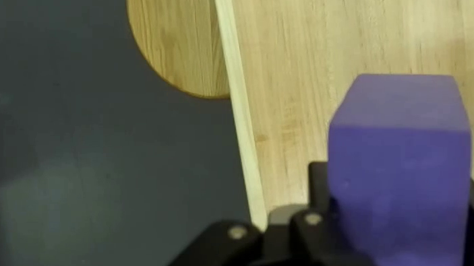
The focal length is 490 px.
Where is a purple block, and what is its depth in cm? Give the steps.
Pixel: (400, 133)
Opposite edges: (330, 190), (468, 193)
Size in pixels = √((468 − 330)² + (193 − 190)²) = 138 px
Physical size ≈ 3.8 cm
Distance from the camera = focal length × physical size / size in pixels = 490 × 3.8 / 138 = 13.5 cm
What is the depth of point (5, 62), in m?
2.049
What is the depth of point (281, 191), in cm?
51.7
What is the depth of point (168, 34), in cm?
90.8
